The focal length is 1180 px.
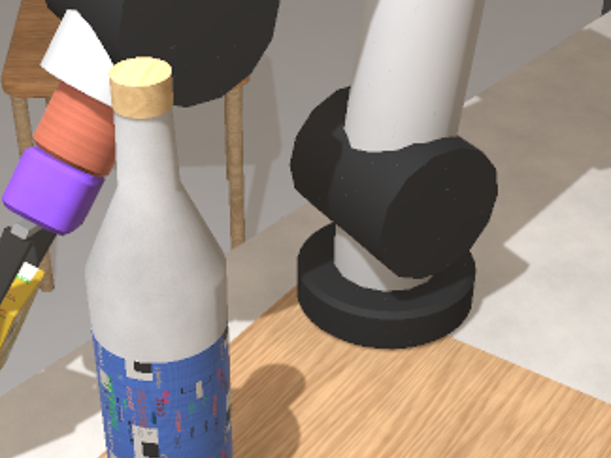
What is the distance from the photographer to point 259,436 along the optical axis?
783 millimetres

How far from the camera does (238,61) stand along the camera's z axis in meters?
0.677

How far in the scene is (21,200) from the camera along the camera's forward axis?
2.178ft

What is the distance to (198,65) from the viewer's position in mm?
662

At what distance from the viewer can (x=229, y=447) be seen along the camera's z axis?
0.691 metres

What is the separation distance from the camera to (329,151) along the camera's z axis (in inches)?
32.59

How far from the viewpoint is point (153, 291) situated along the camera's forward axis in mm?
594

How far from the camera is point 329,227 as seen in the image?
0.925 m

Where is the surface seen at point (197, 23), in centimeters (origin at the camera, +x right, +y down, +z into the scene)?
(-6.0, -11.2, 64.8)

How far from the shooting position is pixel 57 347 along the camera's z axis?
2.156m
